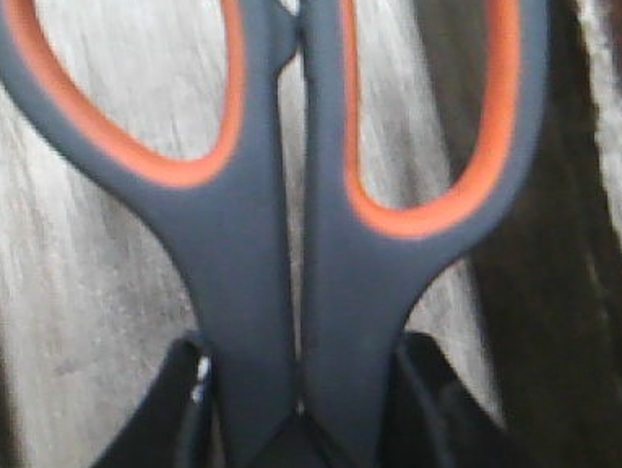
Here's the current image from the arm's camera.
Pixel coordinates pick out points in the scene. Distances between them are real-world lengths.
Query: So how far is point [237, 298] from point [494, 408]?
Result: About 9.0 cm, straight-line.
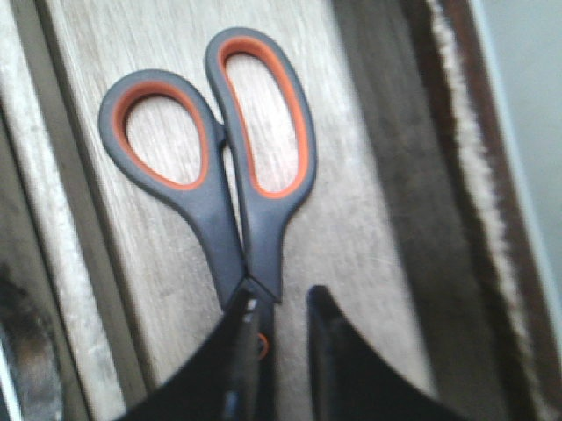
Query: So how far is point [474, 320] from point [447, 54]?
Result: About 7.2 cm, straight-line.
